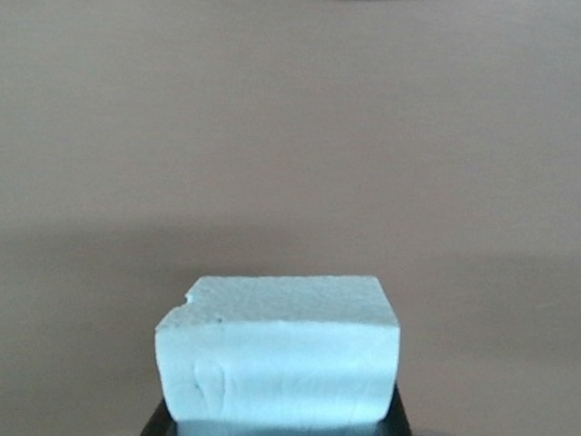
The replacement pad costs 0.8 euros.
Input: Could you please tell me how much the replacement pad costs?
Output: The replacement pad costs 0.8 euros.
Input: If I'm looking through this camera, how far away is the point at pixel (279, 365) (centimeters)?
Output: About 14.1 centimeters from the camera.
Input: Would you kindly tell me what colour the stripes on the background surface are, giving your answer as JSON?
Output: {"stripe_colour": null, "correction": "The background surface is plain and has no stripes."}
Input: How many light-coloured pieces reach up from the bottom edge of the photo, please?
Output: There is one such piece.
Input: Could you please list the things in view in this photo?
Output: There is a pale blue, foam-like piece with dark parts at its lower sides, in front of a greyish-brown surface.
